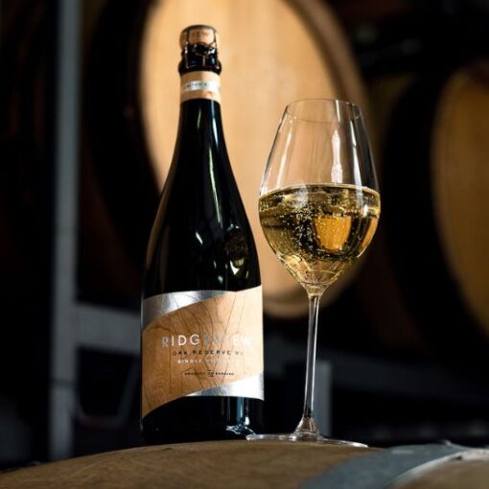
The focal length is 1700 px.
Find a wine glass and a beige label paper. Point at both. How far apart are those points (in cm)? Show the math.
Wine glass: at (319, 211), depth ≈ 128.8 cm
Beige label paper: at (201, 346), depth ≈ 123.0 cm
Offset across the image ≈ 13.4 cm
Depth offset = 128.8 − 123.0 = 5.8 cm
Total distance = √(offset across the image² + depth offset²) = √(13.4² + 5.8²) = 14.6 cm
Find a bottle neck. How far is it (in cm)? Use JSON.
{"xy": [200, 119], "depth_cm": 135.0}
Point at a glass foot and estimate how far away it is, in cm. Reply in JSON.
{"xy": [304, 438], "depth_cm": 120.6}
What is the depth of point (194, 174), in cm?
134.9
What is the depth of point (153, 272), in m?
1.318
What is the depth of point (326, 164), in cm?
127.9
